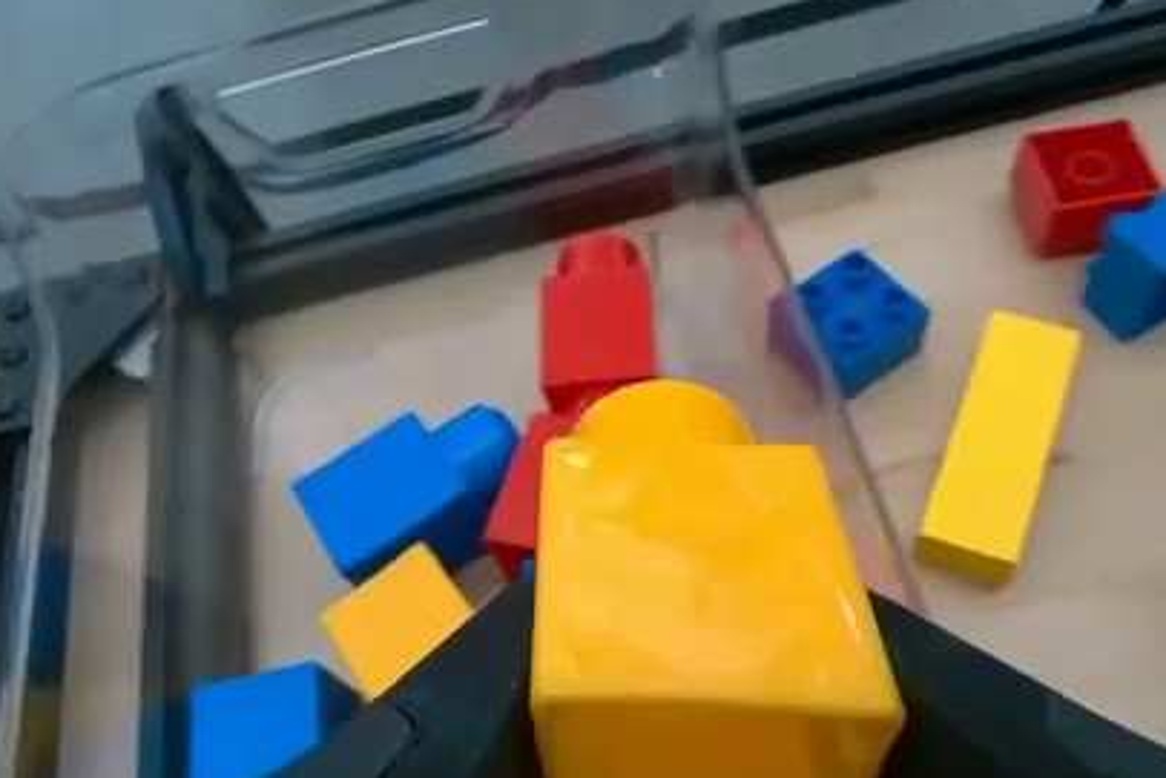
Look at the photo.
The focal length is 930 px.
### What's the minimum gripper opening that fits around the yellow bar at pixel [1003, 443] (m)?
0.026 m

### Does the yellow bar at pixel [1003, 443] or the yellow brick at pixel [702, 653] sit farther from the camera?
The yellow bar lies farther out.

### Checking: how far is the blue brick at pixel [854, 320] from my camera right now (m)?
I'd say 0.261 m.

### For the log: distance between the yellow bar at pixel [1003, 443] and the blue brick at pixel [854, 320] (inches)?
It's about 2.1 in.

